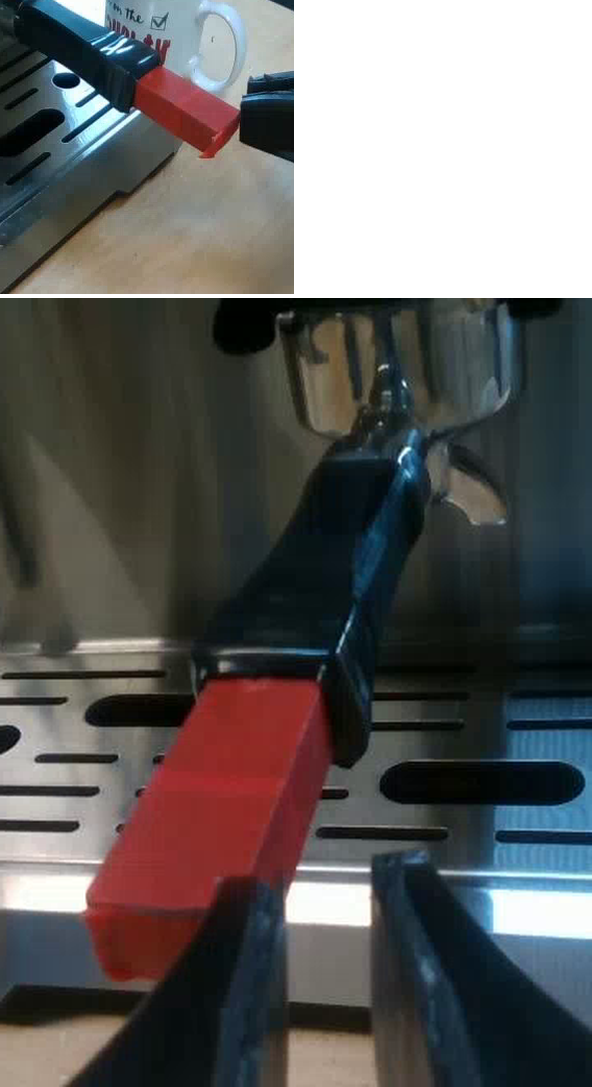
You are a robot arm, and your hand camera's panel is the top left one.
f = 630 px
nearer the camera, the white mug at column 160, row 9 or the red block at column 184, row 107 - The red block.
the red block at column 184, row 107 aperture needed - 2.4cm.
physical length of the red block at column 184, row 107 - 4.8cm.
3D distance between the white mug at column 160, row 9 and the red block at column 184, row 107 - 22.3cm.
